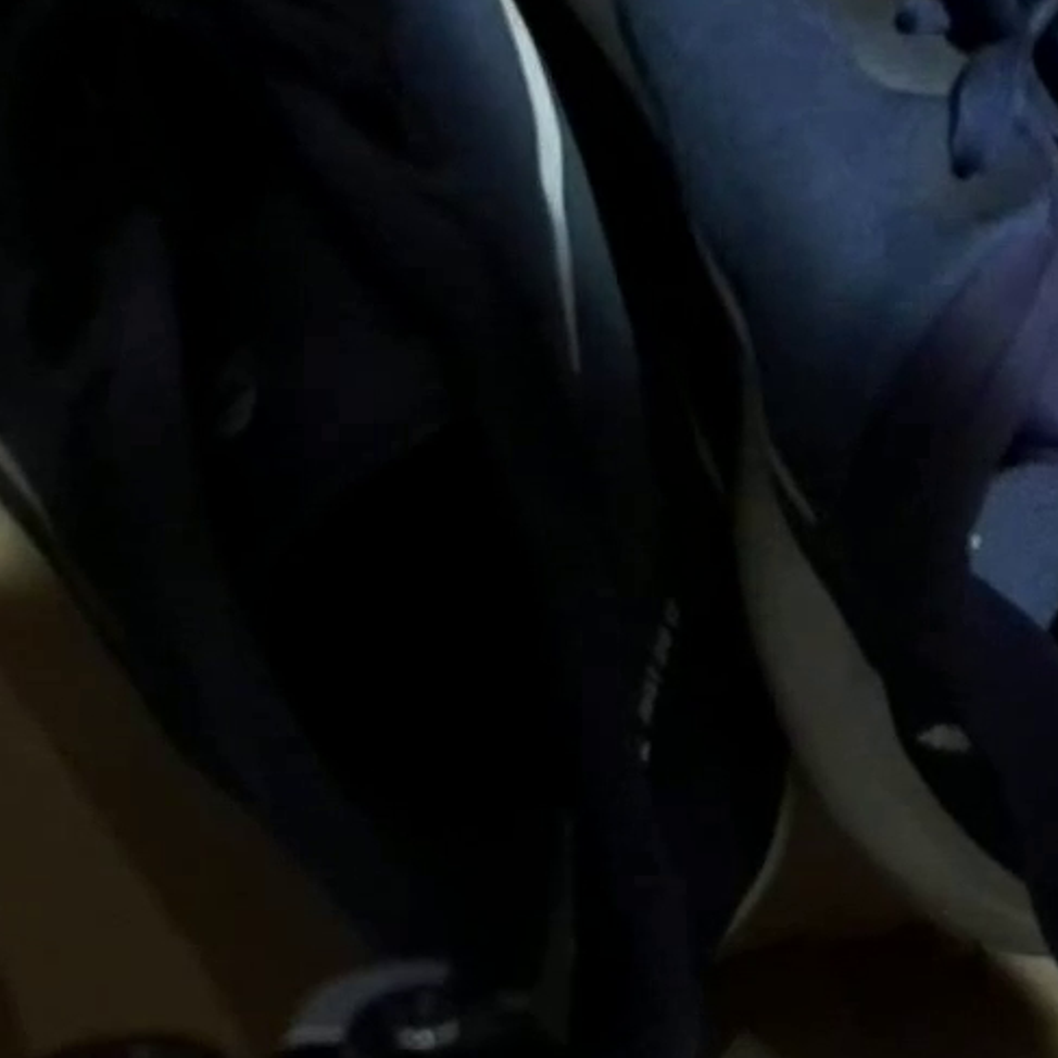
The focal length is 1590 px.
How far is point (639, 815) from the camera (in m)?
0.22
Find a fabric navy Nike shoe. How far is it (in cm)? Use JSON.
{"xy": [150, 137], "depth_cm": 16.0}
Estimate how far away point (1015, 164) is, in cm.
17.5
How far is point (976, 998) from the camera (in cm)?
29.7
